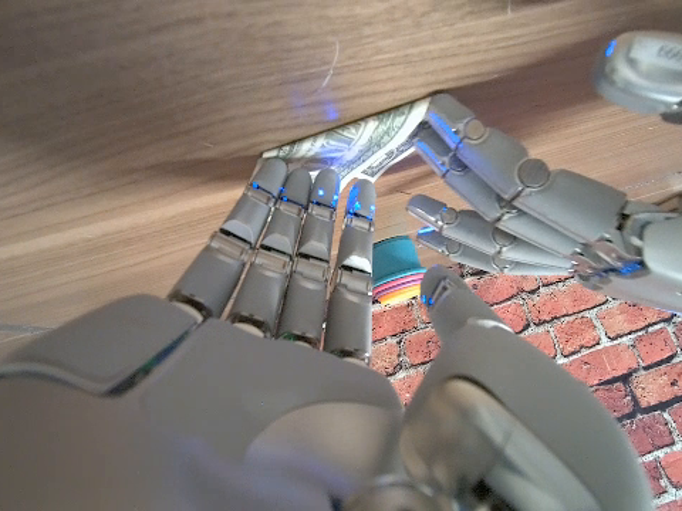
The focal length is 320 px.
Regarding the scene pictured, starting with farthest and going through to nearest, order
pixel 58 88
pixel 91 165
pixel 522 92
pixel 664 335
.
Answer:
pixel 664 335, pixel 522 92, pixel 91 165, pixel 58 88

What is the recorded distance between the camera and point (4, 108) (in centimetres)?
9.6

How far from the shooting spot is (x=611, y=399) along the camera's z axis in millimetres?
646

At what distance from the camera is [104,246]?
18.4cm

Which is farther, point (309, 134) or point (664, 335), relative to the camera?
point (664, 335)

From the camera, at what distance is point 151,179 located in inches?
5.61

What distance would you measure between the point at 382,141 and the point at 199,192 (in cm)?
9.4

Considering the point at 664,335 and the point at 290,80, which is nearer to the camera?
the point at 290,80

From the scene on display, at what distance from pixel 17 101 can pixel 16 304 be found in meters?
0.21

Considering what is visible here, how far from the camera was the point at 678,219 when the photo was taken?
124 mm

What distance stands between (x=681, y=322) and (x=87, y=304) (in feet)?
3.38

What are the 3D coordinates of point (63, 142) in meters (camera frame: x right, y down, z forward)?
(-0.099, -0.037, 0.112)

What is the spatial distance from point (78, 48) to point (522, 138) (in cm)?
21.1

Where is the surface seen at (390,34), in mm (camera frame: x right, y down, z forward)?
(16, -68, 108)

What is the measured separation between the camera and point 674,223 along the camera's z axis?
0.409 feet

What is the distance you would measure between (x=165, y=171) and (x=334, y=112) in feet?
0.26

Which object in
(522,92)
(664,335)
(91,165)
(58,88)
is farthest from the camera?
(664,335)

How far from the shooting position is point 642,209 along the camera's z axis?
0.13 m

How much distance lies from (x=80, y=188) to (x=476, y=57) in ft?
0.56

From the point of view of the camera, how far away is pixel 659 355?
0.66m

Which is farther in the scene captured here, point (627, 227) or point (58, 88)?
point (627, 227)

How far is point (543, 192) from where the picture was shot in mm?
139

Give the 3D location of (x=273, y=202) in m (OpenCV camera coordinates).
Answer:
(-0.026, -0.019, 0.123)
